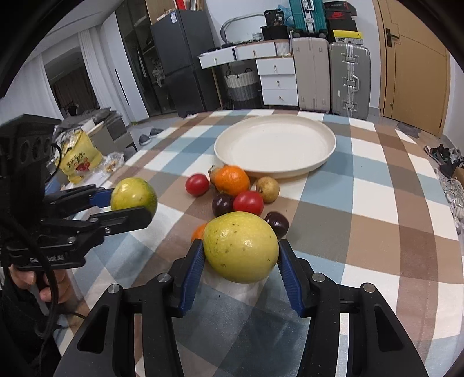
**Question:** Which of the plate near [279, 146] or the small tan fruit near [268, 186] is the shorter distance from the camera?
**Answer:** small tan fruit

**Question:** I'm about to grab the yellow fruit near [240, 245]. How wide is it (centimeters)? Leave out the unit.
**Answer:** 4.6

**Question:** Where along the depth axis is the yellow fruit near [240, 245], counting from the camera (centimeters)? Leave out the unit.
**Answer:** 9.5

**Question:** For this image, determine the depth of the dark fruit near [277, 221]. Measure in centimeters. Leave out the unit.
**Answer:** 16.4

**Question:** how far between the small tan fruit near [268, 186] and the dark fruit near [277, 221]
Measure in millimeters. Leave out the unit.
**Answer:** 47

